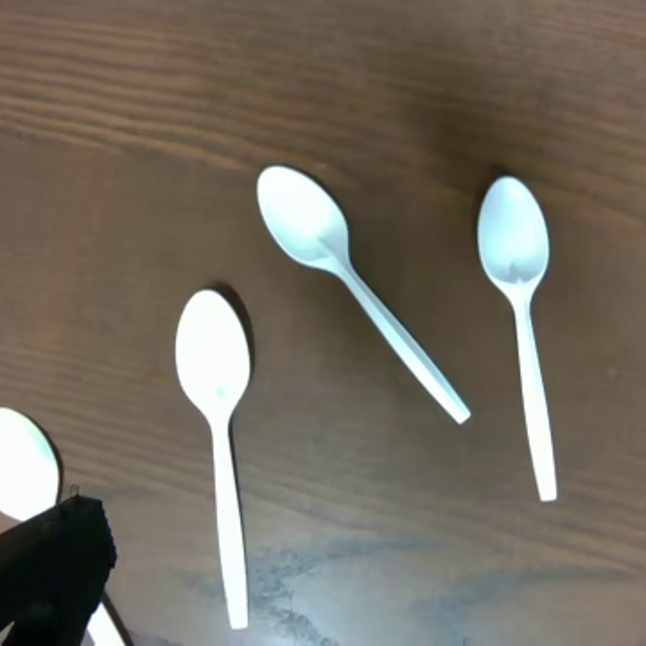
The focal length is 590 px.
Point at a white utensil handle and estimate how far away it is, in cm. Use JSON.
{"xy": [402, 343], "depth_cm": 30.9}
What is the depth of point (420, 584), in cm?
29.0
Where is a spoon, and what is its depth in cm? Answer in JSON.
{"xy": [304, 218], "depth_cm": 31.4}
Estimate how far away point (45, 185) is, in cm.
33.2
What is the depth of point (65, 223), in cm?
32.7
